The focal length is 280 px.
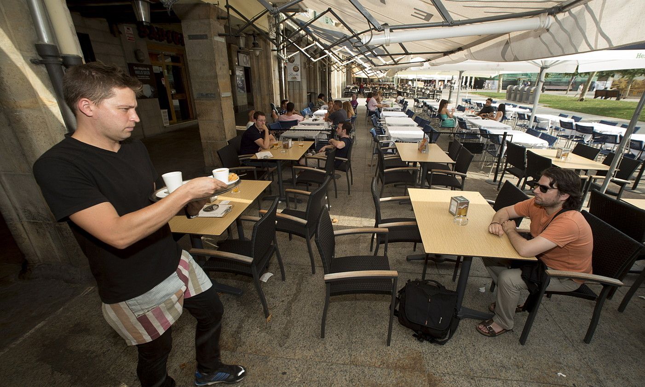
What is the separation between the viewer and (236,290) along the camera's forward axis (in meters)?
2.89

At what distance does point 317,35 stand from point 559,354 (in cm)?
1303

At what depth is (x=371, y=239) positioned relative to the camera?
3541mm

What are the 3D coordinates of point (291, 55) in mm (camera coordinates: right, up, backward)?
(-1272, 5625, -11328)

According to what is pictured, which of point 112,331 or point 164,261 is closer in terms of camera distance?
point 164,261

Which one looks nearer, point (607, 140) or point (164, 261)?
point (164, 261)

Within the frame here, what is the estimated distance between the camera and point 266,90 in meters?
11.2

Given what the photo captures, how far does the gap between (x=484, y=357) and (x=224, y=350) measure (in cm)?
216

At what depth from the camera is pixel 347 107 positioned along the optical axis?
873 centimetres

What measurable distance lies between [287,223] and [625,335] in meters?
3.42

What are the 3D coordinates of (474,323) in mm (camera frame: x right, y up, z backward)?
(1431, -1223, -2611)

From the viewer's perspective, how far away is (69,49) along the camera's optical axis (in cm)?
261

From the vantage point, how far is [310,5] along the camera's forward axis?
6504 millimetres

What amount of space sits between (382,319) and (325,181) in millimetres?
1513

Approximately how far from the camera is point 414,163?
16.8ft

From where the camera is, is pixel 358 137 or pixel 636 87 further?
pixel 636 87

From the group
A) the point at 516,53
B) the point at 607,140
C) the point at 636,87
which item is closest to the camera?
the point at 516,53

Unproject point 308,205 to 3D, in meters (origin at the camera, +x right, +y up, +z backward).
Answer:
(-0.15, -0.13, -2.90)

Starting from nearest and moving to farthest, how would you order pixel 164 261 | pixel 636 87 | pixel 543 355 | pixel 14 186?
pixel 164 261 → pixel 543 355 → pixel 14 186 → pixel 636 87

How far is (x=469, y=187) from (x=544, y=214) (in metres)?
3.72

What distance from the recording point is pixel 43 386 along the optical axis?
2.07 meters

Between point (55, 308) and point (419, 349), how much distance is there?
351cm

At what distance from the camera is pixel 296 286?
307 cm
